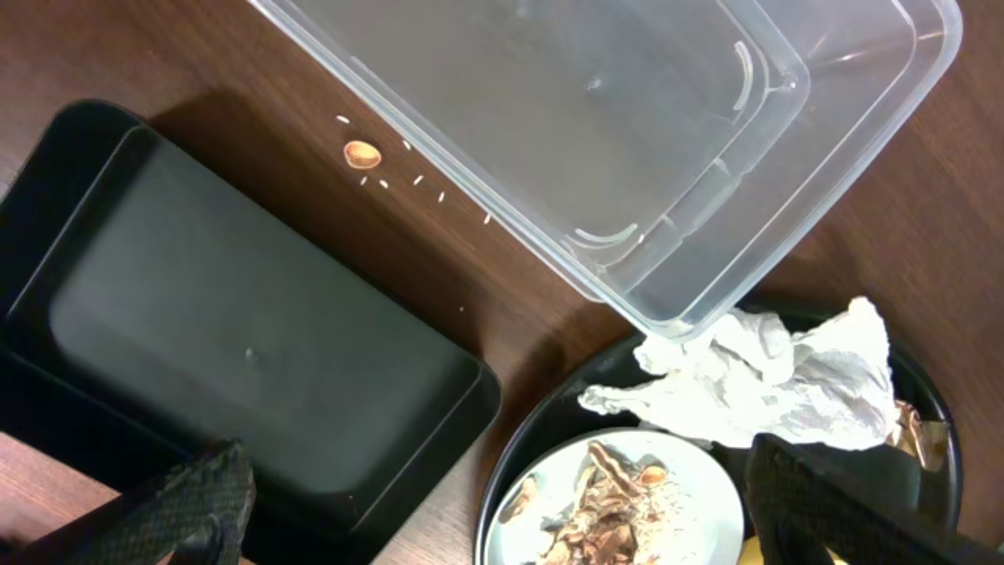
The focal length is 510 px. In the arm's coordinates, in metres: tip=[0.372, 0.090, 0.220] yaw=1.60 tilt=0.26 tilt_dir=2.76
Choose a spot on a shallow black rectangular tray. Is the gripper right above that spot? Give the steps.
Shallow black rectangular tray: at (105, 173)
Spot straight below the gripper: (464, 258)
Gap right in the image ≈ -0.202 m
Gap up in the image ≈ 0.052 m
Image right, in the arm's axes = (cos(yaw), sin(yaw)) = (cos(1.60), sin(1.60)) = (-0.029, 1.000)
Image up, in the arm's axes = (-sin(yaw), cos(yaw)) = (-1.000, -0.029)
Move = gap right × image right + gap up × image up = -0.202 × (-0.029, 1.000) + 0.052 × (-1.000, -0.029) = (-0.046, -0.204) m
Goal = tip + move = (0.372, 0.090) + (-0.046, -0.204) = (0.326, -0.114) m
Length of the move = √((-0.046)² + (-0.204)²) = 0.209 m
Lined up (within 0.02 m)? 0.209 ≥ 0.02, so no
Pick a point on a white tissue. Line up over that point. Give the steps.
White tissue: at (758, 379)
Spot straight below the gripper: (464, 258)
Gap right in the image ≈ 0.182 m
Gap up in the image ≈ -0.072 m
Image right, in the arm's axes = (cos(yaw), sin(yaw)) = (cos(1.60), sin(1.60)) = (-0.029, 1.000)
Image up, in the arm's axes = (-sin(yaw), cos(yaw)) = (-1.000, -0.029)
Move = gap right × image right + gap up × image up = 0.182 × (-0.029, 1.000) + (-0.072) × (-1.000, -0.029) = (0.067, 0.184) m
Goal = tip + move = (0.372, 0.090) + (0.067, 0.184) = (0.439, 0.274) m
Length of the move = √(0.067² + 0.184²) = 0.196 m
Already lined up (within 0.02 m)? 0.196 ≥ 0.02, so no
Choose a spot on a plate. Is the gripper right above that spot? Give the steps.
Plate: at (643, 446)
Spot straight below the gripper: (464, 258)
Gap right in the image ≈ 0.122 m
Gap up in the image ≈ -0.132 m
Image right, in the arm's axes = (cos(yaw), sin(yaw)) = (cos(1.60), sin(1.60)) = (-0.029, 1.000)
Image up, in the arm's axes = (-sin(yaw), cos(yaw)) = (-1.000, -0.029)
Move = gap right × image right + gap up × image up = 0.122 × (-0.029, 1.000) + (-0.132) × (-1.000, -0.029) = (0.128, 0.126) m
Goal = tip + move = (0.372, 0.090) + (0.128, 0.126) = (0.500, 0.216) m
Length of the move = √(0.128² + 0.126²) = 0.180 m
Lined up (within 0.02 m)? 0.180 ≥ 0.02, so no
